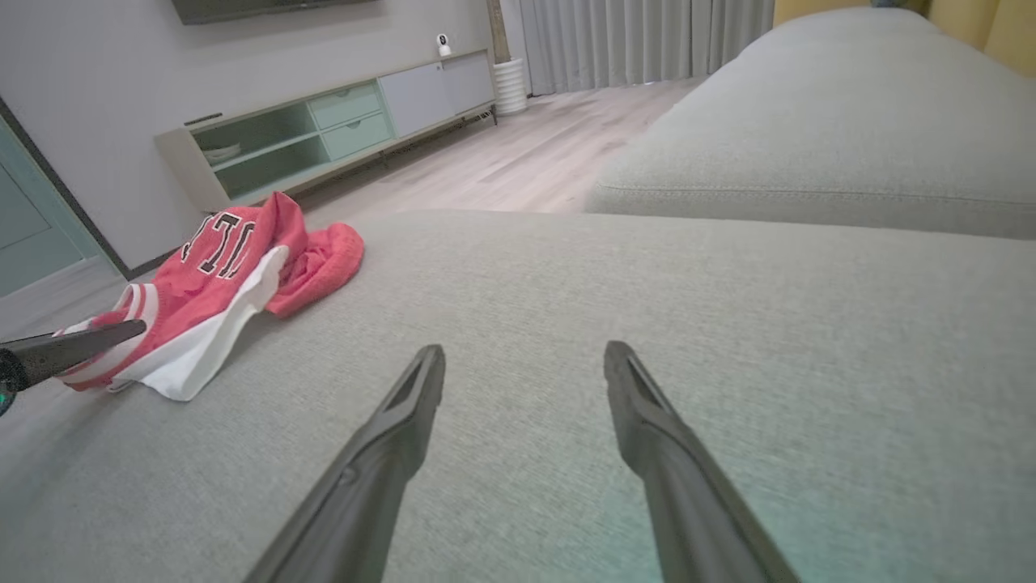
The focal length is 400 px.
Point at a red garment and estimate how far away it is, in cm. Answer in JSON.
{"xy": [246, 257], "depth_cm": 32.0}
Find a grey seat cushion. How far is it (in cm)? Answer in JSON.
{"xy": [832, 341], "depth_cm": 16.0}
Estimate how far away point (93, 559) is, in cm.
16.6
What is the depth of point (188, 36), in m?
1.671
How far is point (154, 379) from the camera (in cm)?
26.7
